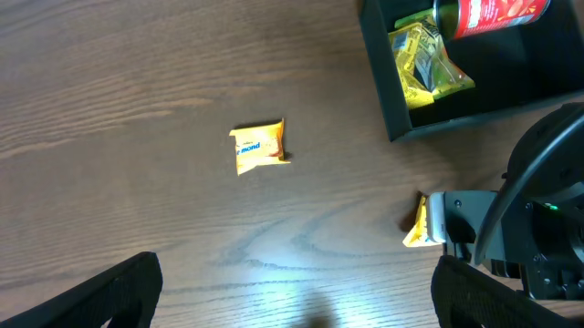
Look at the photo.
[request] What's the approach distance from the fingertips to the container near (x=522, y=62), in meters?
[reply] 0.330 meters
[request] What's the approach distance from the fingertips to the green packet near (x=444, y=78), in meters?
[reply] 0.297 meters
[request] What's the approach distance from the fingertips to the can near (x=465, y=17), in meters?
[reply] 0.301 meters
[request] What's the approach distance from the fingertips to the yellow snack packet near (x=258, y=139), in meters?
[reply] 0.286 meters
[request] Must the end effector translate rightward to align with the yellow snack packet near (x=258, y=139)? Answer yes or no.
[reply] no
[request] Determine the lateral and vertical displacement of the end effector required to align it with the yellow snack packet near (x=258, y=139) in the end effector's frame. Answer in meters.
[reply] left: 0.046 meters / down: 0.068 meters
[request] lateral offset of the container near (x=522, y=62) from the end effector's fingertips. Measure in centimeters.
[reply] right: 29.6 centimeters
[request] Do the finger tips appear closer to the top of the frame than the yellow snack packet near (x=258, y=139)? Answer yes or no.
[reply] no
